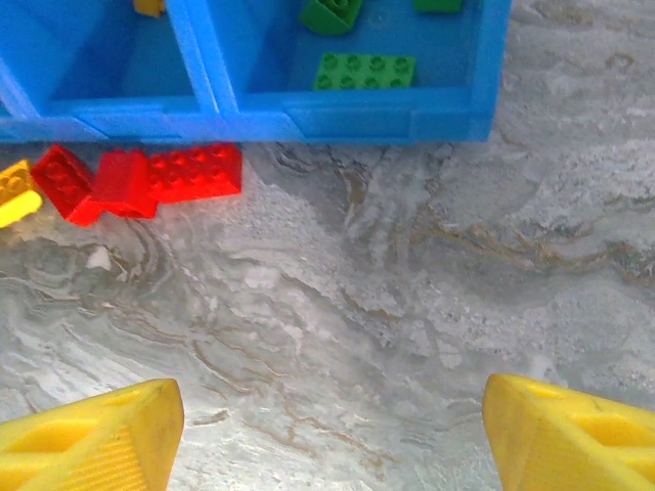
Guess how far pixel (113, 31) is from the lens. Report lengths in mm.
Approx. 326 millimetres
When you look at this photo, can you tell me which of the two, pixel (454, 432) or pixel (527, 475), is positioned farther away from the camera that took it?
Pixel (454, 432)
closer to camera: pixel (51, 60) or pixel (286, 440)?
Pixel (286, 440)
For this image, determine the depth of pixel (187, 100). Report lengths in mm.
Approx. 243 millimetres
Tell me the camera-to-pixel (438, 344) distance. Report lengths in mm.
Approx. 225 millimetres
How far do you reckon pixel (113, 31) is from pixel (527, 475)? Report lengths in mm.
Approx. 397 millimetres
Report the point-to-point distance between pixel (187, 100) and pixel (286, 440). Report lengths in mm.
Approx. 211 millimetres
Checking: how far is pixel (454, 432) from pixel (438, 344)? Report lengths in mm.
Approx. 46 millimetres
